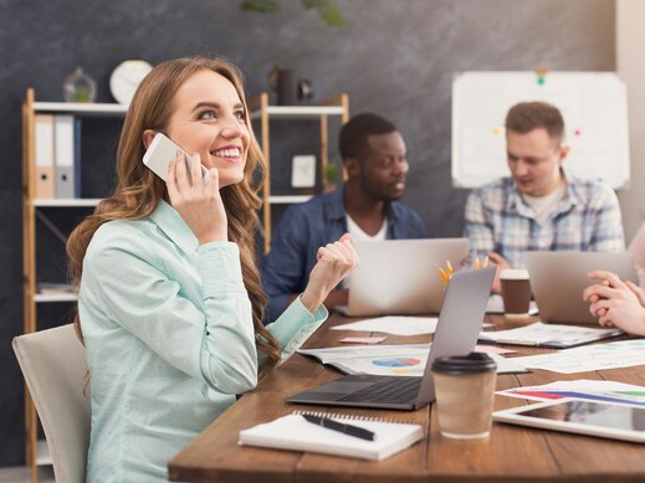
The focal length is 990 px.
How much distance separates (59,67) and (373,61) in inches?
56.4

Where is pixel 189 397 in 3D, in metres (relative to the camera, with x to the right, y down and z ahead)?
(-0.21, 0.25, 1.60)

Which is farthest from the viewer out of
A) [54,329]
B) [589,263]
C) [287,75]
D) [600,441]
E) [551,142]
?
[287,75]

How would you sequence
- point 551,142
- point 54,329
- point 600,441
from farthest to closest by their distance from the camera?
1. point 551,142
2. point 54,329
3. point 600,441

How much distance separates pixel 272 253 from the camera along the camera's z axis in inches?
145

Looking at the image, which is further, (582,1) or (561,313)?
(582,1)

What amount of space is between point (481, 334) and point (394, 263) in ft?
1.93

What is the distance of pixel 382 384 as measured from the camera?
159 cm

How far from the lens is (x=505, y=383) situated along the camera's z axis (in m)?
1.65

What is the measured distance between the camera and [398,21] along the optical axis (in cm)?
463

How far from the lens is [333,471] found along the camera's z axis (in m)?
1.07

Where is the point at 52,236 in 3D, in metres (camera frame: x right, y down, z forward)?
(-1.21, -0.02, 4.47)

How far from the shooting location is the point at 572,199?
11.9 ft

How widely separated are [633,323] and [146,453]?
122 centimetres

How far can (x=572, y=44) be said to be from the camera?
4.73 m

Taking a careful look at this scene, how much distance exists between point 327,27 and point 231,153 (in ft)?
9.35

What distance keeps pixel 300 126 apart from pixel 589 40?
146 centimetres

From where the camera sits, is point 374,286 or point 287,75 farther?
point 287,75

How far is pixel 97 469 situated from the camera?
1.61 meters

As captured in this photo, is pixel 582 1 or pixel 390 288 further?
pixel 582 1

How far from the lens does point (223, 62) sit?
6.52 feet

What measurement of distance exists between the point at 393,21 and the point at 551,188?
4.46ft

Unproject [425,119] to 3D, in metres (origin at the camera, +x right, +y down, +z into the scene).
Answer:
(0.49, -0.58, 4.66)
